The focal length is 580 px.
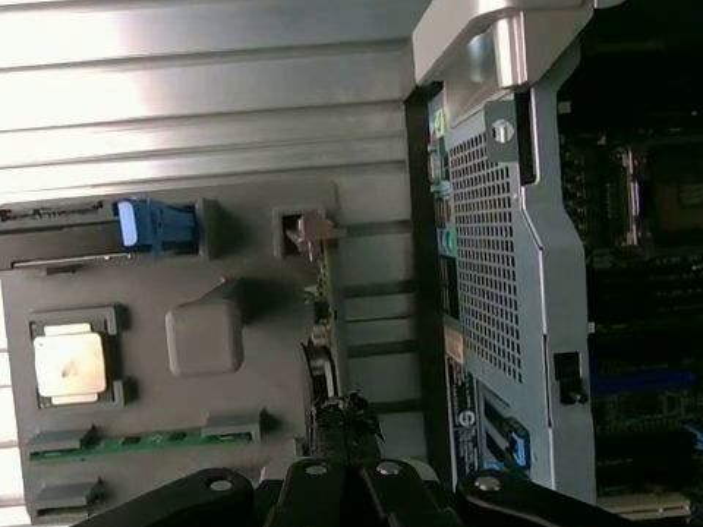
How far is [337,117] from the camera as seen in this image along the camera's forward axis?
0.374 m

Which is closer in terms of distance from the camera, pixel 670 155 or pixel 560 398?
pixel 560 398

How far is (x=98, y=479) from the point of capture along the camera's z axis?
0.366 metres

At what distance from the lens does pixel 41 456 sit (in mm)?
339

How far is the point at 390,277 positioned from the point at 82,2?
0.267 m

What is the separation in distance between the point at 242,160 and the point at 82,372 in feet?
0.546

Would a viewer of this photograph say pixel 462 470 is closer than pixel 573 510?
No

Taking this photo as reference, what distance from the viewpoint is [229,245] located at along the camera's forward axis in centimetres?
36.8

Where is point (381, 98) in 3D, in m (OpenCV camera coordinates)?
(0.019, -0.107, 0.375)

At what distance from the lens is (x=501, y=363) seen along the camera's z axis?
269 millimetres

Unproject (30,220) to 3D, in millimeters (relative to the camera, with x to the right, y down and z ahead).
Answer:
(-123, -17, 212)

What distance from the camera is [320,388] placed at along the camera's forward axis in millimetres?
300

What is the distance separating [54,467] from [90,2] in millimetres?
301

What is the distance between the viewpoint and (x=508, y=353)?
26.0 cm

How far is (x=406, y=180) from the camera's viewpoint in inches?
14.96

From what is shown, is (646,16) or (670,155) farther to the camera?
(670,155)

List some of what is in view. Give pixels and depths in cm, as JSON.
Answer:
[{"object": "gpu", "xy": [320, 331], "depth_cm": 30.7}]

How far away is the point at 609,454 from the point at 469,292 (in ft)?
0.550
